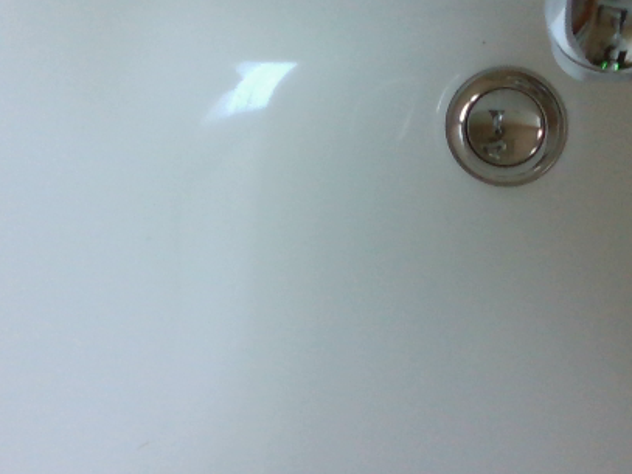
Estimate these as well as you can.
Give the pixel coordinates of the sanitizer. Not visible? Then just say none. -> none
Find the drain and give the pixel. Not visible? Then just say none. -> 506,123
